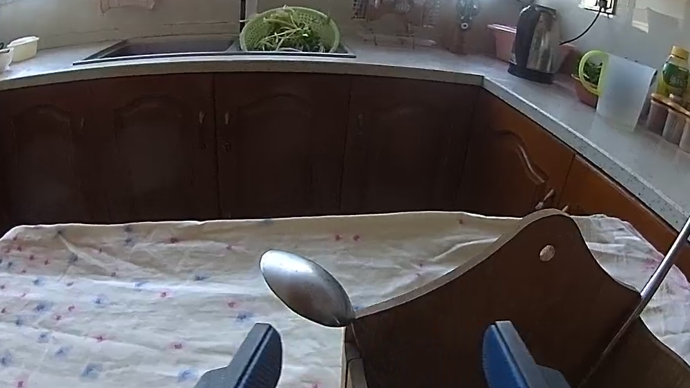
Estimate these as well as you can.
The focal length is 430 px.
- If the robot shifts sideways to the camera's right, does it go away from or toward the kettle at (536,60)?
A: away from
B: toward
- B: toward
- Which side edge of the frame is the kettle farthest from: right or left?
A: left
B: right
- A: left
